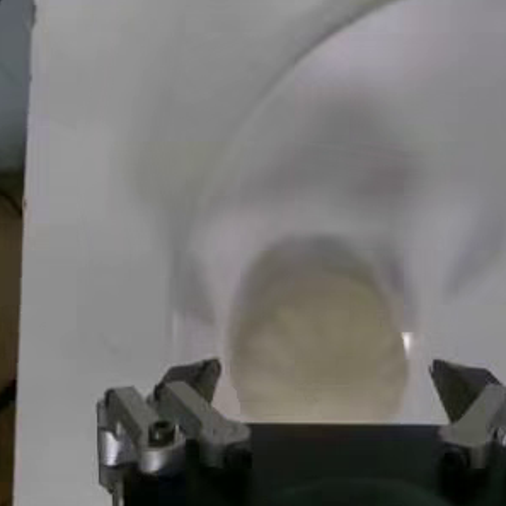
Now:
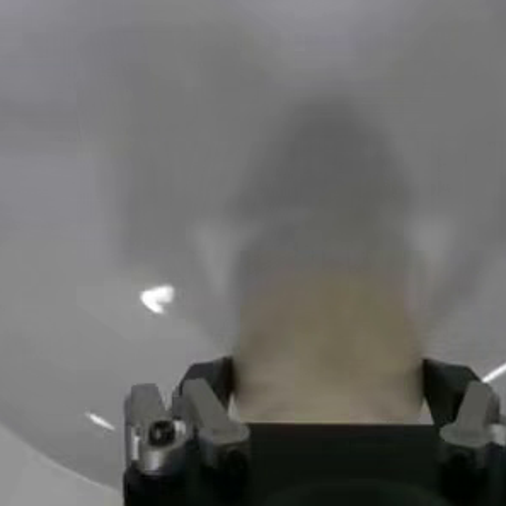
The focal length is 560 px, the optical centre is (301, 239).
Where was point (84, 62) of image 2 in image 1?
[358, 277]
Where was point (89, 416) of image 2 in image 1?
out of view
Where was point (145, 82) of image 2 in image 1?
[406, 294]
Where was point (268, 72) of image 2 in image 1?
out of view
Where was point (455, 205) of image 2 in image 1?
out of view
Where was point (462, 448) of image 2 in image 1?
on the gripper
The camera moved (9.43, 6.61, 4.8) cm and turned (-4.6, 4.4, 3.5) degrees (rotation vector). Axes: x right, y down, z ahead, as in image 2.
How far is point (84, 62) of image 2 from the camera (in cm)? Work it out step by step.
In image 1: (358, 277)
Lens distortion: small
With the camera's turn undone = (358, 277) rotated by (4.6, -4.4, -3.5) degrees = (316, 230)
Disparity in x = 316 - 84 = 232 px
Pixels from centre = 316 - 301 = 15 px
Depth = (focal length * move right - pixels from centre * move ahead) / disparity = (560 * 9.43 - 15 * 4.8) / 232 = (5280.8 - 72) / 232 = 5208.8 / 232 = 22.5 cm
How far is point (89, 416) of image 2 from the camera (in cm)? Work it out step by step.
In image 1: out of view, so can't triangulate
Depth: about 22.9 cm
